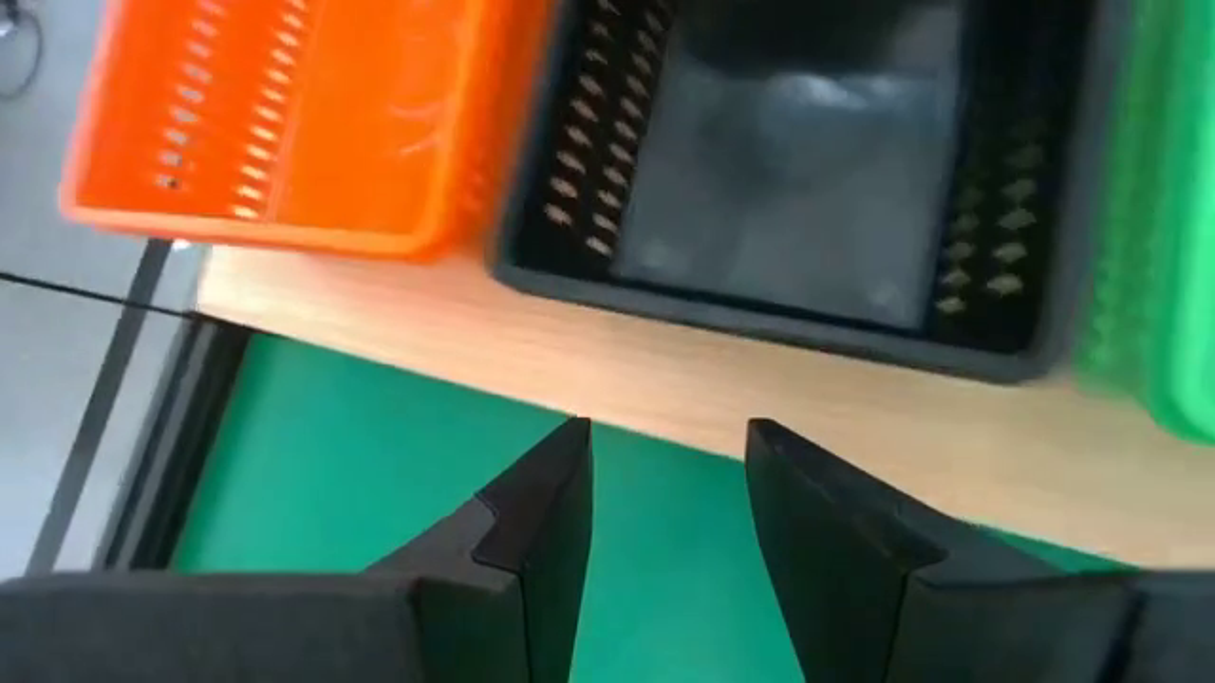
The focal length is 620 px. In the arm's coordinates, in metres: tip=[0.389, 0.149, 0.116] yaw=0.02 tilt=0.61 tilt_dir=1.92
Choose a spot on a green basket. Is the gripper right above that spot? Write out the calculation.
Green basket: pixel (1145, 359)
Where the gripper would land: (713, 471)
Error right in the image ≈ 0.085 m
Error up in the image ≈ 0.016 m
Image right, in the arm's axes = (cos(yaw), sin(yaw)) = (cos(0.02), sin(0.02)) = (1.000, 0.020)
Image up, in the arm's axes = (-sin(yaw), cos(yaw)) = (-0.020, 1.000)
Move = error right * image right + error up * image up = 0.085 * (1.000, 0.020) + 0.016 * (-0.020, 1.000) = (0.085, 0.018) m
Goal = tip + move = (0.389, 0.149) + (0.085, 0.018) = (0.474, 0.167) m
Length of the move = sqrt(0.085^2 + 0.018^2) = 0.087 m
Lined up (within 0.02 m)? 0.087 >= 0.02, so no
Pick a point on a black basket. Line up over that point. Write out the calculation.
Black basket: pixel (1039, 46)
Where the gripper would land: (713, 471)
Error right in the image ≈ 0.084 m
Error up in the image ≈ 0.093 m
Image right, in the arm's axes = (cos(yaw), sin(yaw)) = (cos(0.02), sin(0.02)) = (1.000, 0.020)
Image up, in the arm's axes = (-sin(yaw), cos(yaw)) = (-0.020, 1.000)
Move = error right * image right + error up * image up = 0.084 * (1.000, 0.020) + 0.093 * (-0.020, 1.000) = (0.082, 0.095) m
Goal = tip + move = (0.389, 0.149) + (0.082, 0.095) = (0.471, 0.244) m
Length of the move = sqrt(0.082^2 + 0.095^2) = 0.125 m
Lined up before moving (within 0.02 m)? 0.125 >= 0.02, so no
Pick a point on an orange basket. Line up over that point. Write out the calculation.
Orange basket: pixel (300, 124)
Where the gripper would land: (713, 471)
Error right in the image ≈ -0.136 m
Error up in the image ≈ 0.121 m
Image right, in the arm's axes = (cos(yaw), sin(yaw)) = (cos(0.02), sin(0.02)) = (1.000, 0.020)
Image up, in the arm's axes = (-sin(yaw), cos(yaw)) = (-0.020, 1.000)
Move = error right * image right + error up * image up = -0.136 * (1.000, 0.020) + 0.121 * (-0.020, 1.000) = (-0.138, 0.118) m
Goal = tip + move = (0.389, 0.149) + (-0.138, 0.118) = (0.251, 0.267) m
Length of the move = sqrt((-0.138)^2 + 0.118^2) = 0.182 m
Lined up before moving (within 0.02 m)? 0.182 >= 0.02, so no
